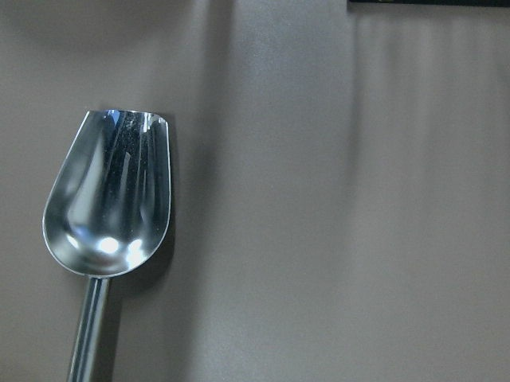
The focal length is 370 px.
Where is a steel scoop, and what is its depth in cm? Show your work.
Location: (107, 218)
Endpoints: (44, 217), (144, 261)
Size in pixels = √((144 − 44)² + (261 − 217)²) = 109 px
Actual size ≈ 8.4 cm
Depth = focal length × actual size / size in pixels = 370 × 8.4 / 109 = 28.5 cm
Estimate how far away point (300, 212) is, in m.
0.332
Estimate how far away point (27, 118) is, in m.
0.333
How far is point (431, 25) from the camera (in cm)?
34.8
